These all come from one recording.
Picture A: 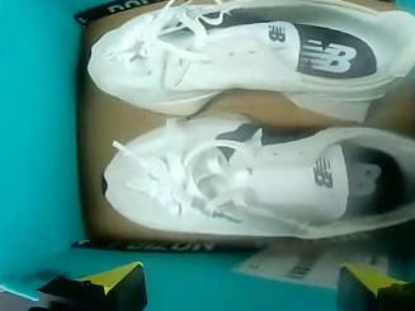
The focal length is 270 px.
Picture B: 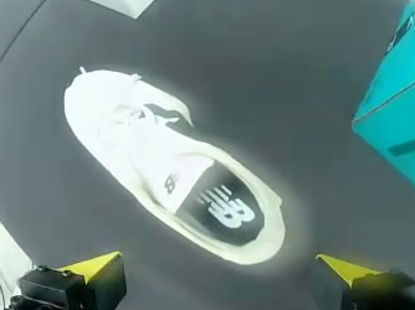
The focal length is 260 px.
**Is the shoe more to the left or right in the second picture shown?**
left

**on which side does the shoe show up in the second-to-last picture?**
right

